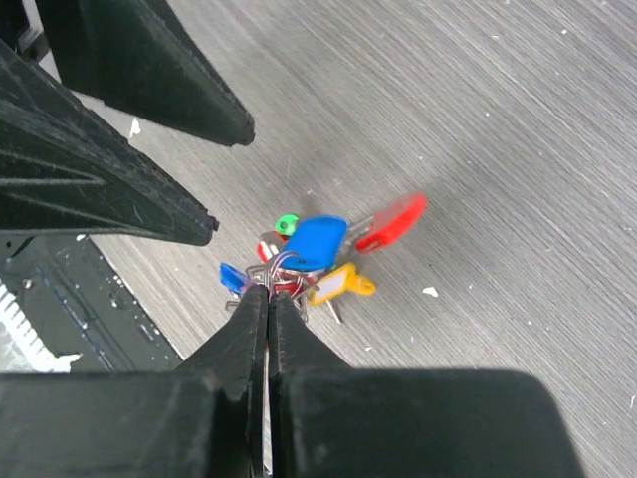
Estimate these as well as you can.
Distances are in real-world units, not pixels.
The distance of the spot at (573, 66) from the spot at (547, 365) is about 20 cm.
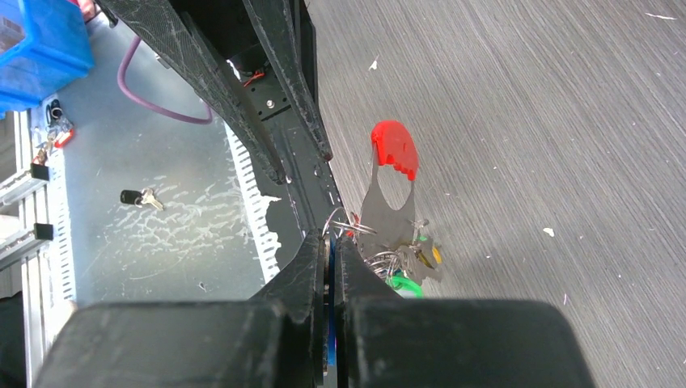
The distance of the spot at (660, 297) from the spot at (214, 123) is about 55 cm.
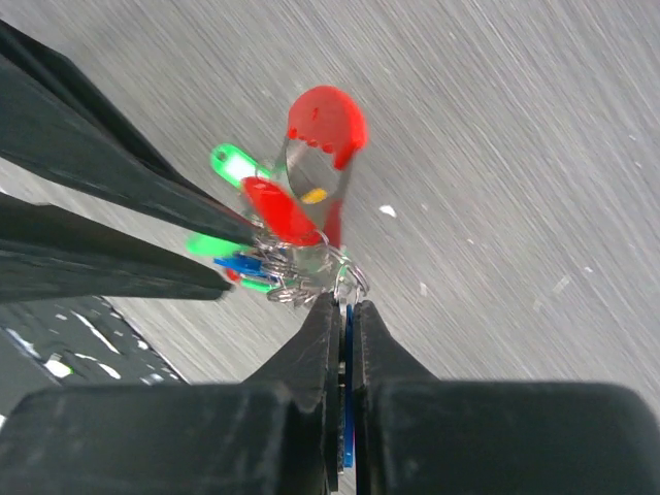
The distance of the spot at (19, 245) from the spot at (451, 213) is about 28 cm.
